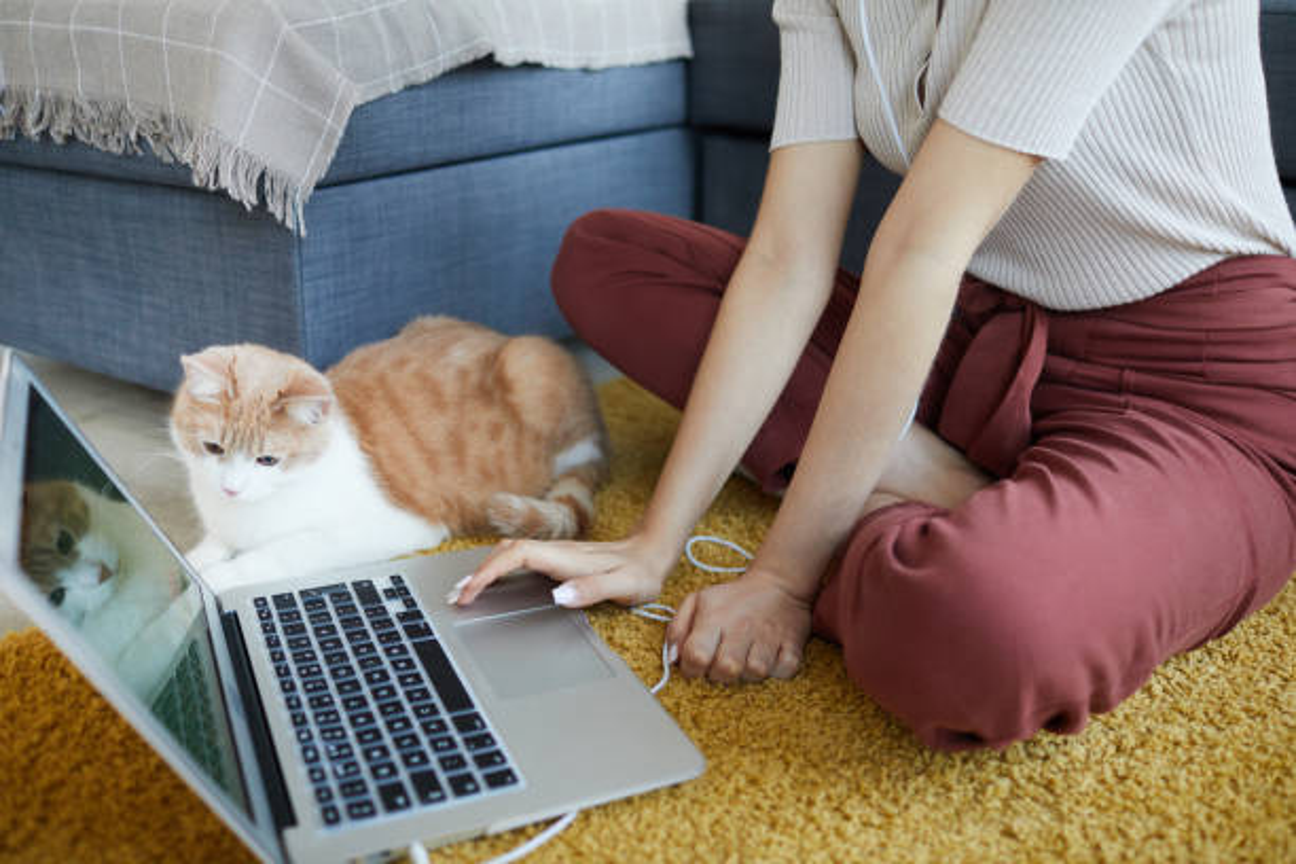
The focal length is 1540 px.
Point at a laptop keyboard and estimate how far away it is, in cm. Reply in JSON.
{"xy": [378, 702], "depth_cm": 116.7}
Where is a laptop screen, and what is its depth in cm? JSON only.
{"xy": [121, 591], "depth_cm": 107.4}
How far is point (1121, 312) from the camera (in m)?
1.393
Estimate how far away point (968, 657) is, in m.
1.137
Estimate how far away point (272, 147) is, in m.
1.697
